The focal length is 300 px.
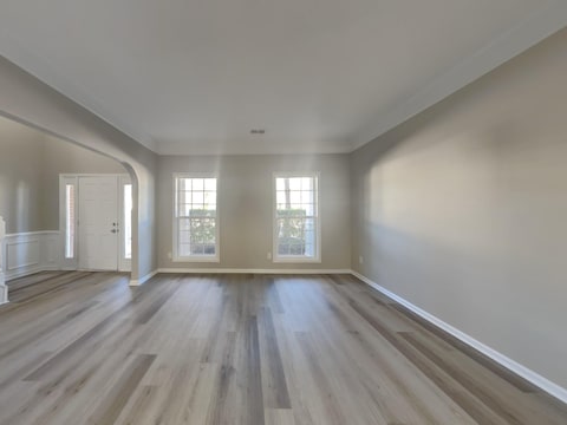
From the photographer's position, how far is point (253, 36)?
2.31 m

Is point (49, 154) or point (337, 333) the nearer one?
point (337, 333)

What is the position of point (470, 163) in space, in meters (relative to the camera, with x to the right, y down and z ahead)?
(1.69, -0.45, 3.02)

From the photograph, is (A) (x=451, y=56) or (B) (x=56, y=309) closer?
(A) (x=451, y=56)

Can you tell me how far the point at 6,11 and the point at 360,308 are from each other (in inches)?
174

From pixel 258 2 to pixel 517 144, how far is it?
7.20 ft

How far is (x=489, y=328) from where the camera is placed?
2816mm

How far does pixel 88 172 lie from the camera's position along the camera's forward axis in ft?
19.3

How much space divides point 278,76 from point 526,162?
2.16 meters

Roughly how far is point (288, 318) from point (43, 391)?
7.84 feet

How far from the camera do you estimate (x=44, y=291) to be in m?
4.25

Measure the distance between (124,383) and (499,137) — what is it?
3.49 m

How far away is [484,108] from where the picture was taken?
2838 mm

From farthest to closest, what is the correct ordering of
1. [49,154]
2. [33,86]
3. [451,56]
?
[49,154] → [451,56] → [33,86]

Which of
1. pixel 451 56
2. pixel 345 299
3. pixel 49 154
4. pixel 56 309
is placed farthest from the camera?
pixel 49 154

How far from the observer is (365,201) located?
550 centimetres

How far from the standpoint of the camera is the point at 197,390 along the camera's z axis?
6.67 feet

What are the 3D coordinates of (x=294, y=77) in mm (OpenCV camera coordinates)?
(90, -1362, 3068)

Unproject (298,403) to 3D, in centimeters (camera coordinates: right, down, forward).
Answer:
(8, 124, 198)

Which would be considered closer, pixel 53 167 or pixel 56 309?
pixel 56 309

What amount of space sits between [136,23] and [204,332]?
2.79 meters

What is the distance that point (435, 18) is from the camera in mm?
2289

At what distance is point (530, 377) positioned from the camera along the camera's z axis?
2.44 metres
